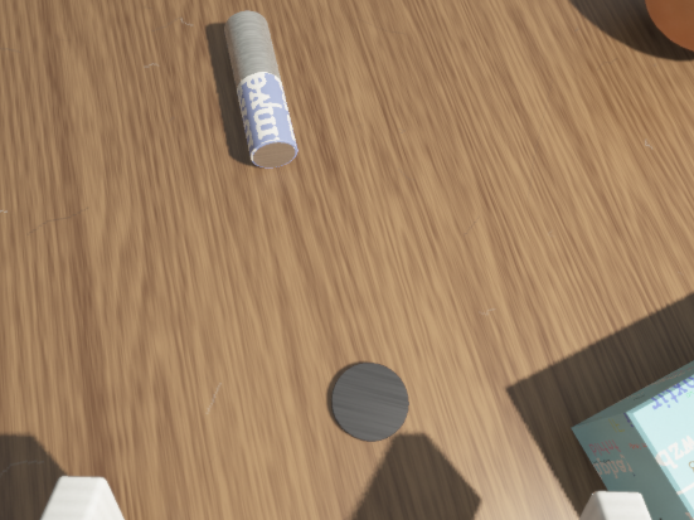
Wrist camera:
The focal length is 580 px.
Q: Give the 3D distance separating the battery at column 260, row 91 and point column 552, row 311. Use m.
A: around 0.109 metres
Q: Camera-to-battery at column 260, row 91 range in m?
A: around 0.174 metres
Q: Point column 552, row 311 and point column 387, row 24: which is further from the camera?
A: point column 387, row 24
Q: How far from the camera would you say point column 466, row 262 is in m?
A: around 0.175 metres
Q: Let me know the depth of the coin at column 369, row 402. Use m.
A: around 0.152 metres
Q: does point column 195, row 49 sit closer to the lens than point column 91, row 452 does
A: nope
